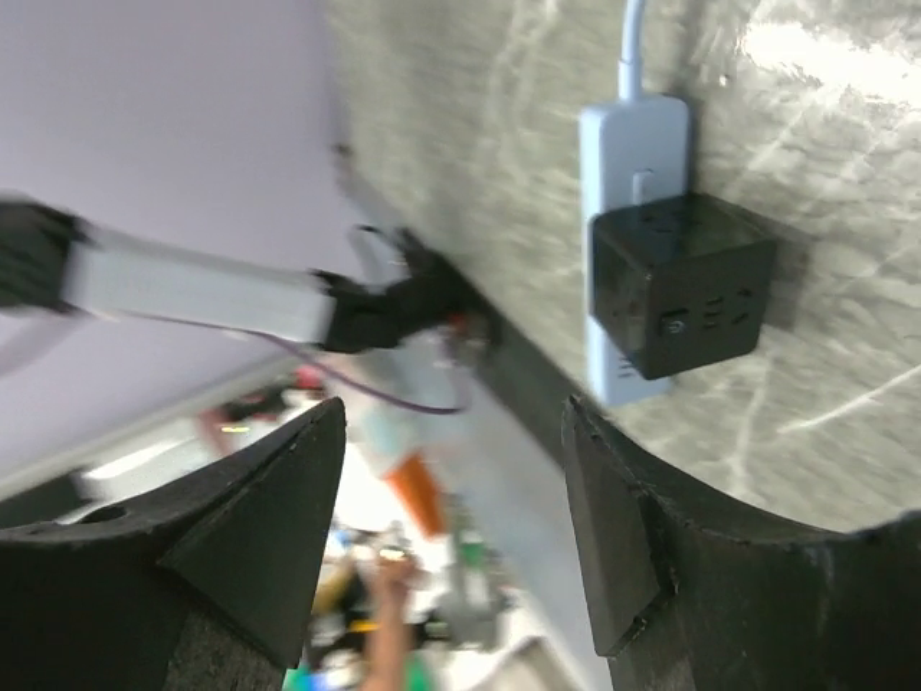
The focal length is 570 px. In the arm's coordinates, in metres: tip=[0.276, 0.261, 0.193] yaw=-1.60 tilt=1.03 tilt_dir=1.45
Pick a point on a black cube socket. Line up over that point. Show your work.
Black cube socket: at (682, 265)
Where the gripper would land: (866, 215)
Error right in the picture ≈ -0.030 m
Error up in the picture ≈ -0.020 m
Picture right, in the arm's axes = (cos(yaw), sin(yaw)) = (cos(-1.60), sin(-1.60)) = (-0.029, -1.000)
Picture up, in the arm's axes = (-sin(yaw), cos(yaw)) = (1.000, -0.029)
Move = error right × picture right + error up × picture up = -0.030 × (-0.029, -1.000) + (-0.020) × (1.000, -0.029) = (-0.019, 0.031) m
Goal = tip + move = (0.276, 0.261) + (-0.019, 0.031) = (0.257, 0.292) m
Distance to move = √((-0.019)² + 0.031²) = 0.036 m
Lined up to begin with (within 0.02 m)? 0.036 ≥ 0.02, so no
